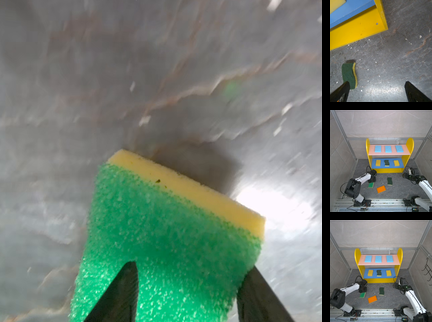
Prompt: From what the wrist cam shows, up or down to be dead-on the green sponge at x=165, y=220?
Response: Up

